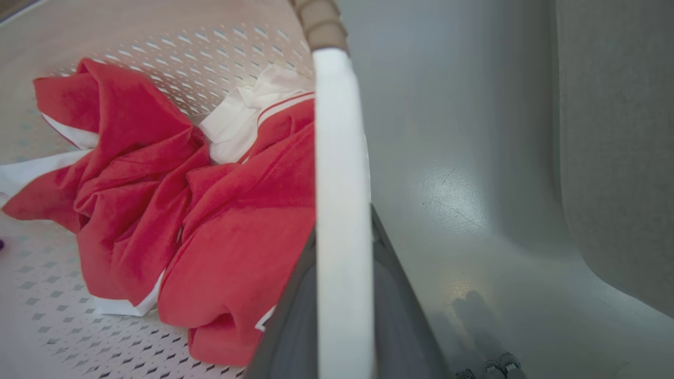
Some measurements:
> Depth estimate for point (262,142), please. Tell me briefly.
Relative to the camera, point (262,142) sits at a depth of 16.7 cm.
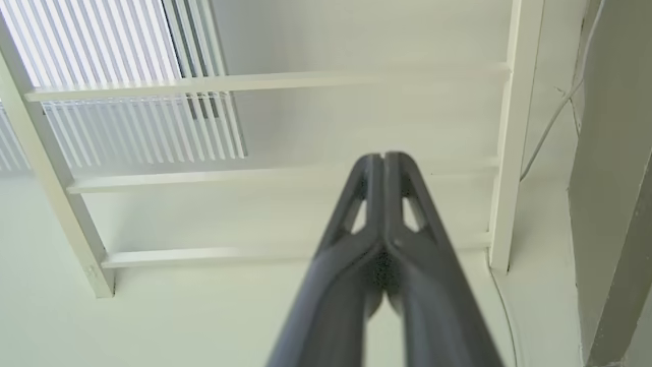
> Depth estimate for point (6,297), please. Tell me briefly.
Relative to the camera, point (6,297) sits at a depth of 112.3 cm.
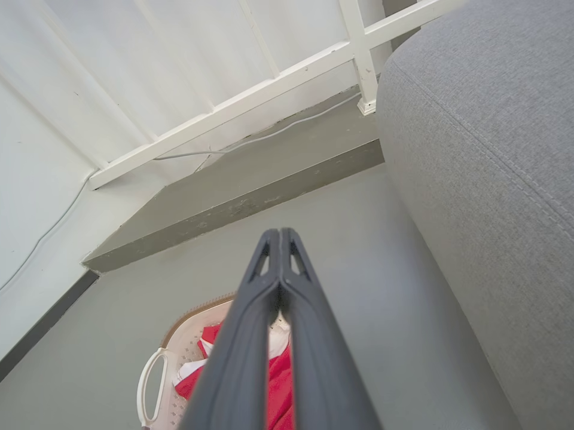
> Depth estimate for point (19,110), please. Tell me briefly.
Relative to the camera, point (19,110) sits at a depth of 68.4 cm.
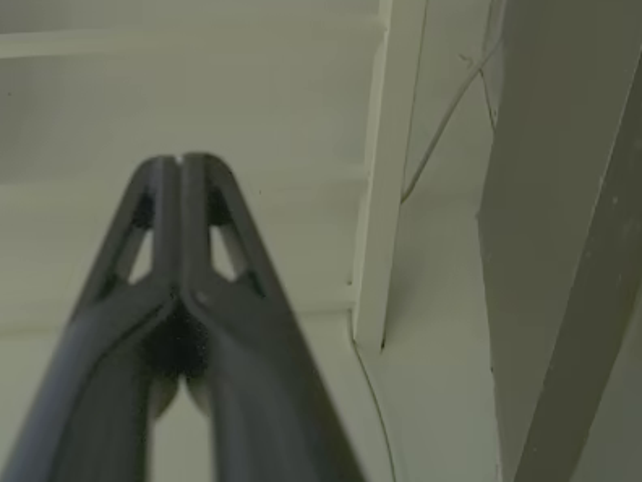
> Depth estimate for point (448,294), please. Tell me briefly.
Relative to the camera, point (448,294) sits at a depth of 112.1 cm.
